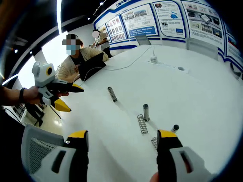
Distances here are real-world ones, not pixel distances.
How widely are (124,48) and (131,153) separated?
11.035 ft

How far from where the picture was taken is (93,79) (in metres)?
0.486

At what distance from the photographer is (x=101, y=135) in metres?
0.191

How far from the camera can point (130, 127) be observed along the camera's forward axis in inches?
7.43

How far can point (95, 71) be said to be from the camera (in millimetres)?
562

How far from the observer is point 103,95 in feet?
1.055

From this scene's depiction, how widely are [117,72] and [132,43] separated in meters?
2.583

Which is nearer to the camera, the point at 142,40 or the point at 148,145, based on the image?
the point at 148,145

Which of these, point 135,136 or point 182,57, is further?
point 182,57

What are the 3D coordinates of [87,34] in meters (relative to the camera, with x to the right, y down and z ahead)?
(-1.906, -3.188, 3.134)

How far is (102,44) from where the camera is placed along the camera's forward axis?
190.7cm

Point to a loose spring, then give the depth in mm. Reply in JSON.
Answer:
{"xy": [142, 123], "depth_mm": 188}

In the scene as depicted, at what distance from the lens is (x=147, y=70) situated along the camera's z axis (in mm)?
379

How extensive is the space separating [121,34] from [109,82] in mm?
2983

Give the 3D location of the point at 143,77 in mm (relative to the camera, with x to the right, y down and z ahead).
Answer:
(91, -73, 342)

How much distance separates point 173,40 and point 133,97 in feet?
6.880

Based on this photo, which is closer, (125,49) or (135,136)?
(135,136)

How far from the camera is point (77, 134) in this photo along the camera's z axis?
11.6 cm
